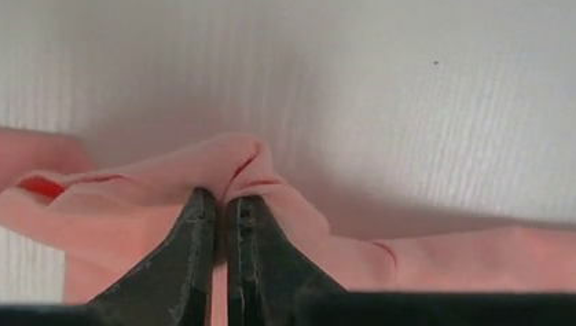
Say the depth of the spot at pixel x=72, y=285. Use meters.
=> 0.231 m from the camera.
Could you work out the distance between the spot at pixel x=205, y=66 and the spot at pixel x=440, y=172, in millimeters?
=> Straight line: 98 mm.
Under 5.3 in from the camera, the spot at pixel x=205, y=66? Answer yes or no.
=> no
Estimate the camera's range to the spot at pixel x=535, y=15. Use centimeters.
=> Its depth is about 22.0 cm.
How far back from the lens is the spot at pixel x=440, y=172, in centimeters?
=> 23.3 cm.
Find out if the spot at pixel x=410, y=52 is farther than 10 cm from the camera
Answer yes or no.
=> yes
